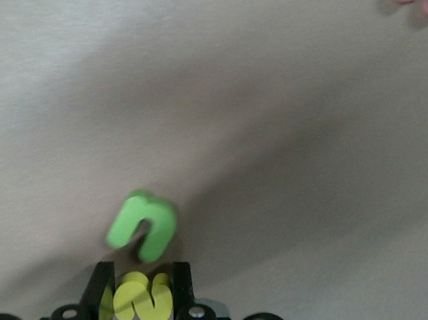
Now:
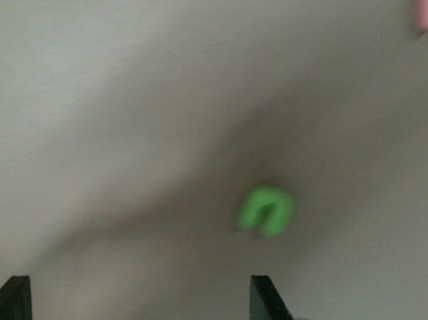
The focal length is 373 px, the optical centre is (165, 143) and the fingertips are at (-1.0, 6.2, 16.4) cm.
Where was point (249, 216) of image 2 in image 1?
[122, 229]
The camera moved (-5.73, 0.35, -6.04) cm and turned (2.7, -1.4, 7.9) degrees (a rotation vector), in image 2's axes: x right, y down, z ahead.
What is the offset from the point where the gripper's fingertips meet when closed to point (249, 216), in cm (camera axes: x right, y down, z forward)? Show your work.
In image 1: (122, 229)
Lens distortion: small
Corrected for the turn = (122, 229) rotated by (-2.7, 1.4, -7.9) degrees = (144, 252)
Shift in x = 144 − 249 = -105 px
Pixels from centre = 144 − 165 = -21 px
Depth = (focal length × move right − pixels from centre × move ahead) ÷ shift = (373 × (-5.73) − (-21) × (-6.04)) ÷ (-105) = (-2137.29 − 126.84) ÷ (-105) = -2264.13 ÷ (-105) = 21.6 cm
Right of the camera = (x − centre x) × depth ÷ focal length = (249 − 165) × 21.6 ÷ 373 = 4.9 cm
Down from the camera = (y − centre y) × depth ÷ focal length = (216 − 143) × 21.6 ÷ 373 = 4.2 cm
Offset = (right, down, depth) − fingertips = (4.9, 4.2, 21.6) − (-1.0, 6.2, 16.4) = (5.9, -2.0, 5.2) cm
Between the fingers? no
